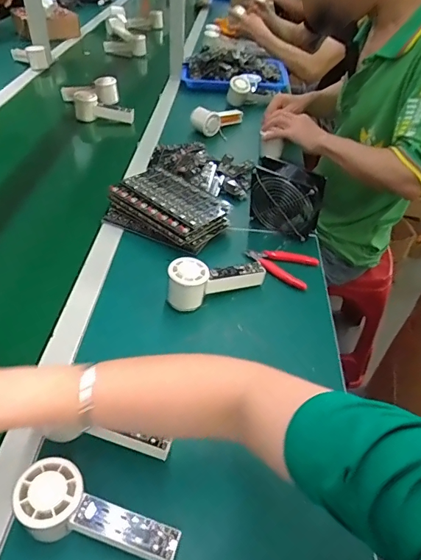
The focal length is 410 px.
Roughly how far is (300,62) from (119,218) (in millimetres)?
1036

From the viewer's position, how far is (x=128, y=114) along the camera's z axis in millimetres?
1034

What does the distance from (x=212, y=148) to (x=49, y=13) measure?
942mm

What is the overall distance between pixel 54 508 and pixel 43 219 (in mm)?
569

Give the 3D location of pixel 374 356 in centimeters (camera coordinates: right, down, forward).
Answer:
(49.2, 22.8, 123.6)

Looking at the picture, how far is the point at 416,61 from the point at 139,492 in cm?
75.9

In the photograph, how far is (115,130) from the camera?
1103 millimetres

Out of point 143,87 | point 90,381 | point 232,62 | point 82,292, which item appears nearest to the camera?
point 90,381

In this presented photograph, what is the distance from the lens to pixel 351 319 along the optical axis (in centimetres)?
153.2

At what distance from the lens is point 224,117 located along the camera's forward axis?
1.115 meters

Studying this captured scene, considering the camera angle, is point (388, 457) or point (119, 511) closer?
point (388, 457)

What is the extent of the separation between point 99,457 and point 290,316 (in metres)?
0.329

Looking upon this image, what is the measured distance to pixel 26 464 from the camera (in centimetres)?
43.1

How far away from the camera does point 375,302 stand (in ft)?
3.689

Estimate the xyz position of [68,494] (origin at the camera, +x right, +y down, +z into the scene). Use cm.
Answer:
(-12.5, 18.9, 36.3)

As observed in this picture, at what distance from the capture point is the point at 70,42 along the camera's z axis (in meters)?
1.576

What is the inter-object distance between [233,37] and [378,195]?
3.624 ft

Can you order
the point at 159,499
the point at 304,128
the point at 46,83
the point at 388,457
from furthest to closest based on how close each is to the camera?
the point at 46,83, the point at 304,128, the point at 159,499, the point at 388,457

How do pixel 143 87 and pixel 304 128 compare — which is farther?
pixel 143 87

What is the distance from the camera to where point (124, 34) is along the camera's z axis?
1.511 metres

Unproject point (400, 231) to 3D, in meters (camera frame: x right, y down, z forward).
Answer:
(0.731, -0.186, 1.594)

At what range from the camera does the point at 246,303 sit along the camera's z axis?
62.4 centimetres

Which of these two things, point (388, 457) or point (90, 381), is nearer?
point (388, 457)
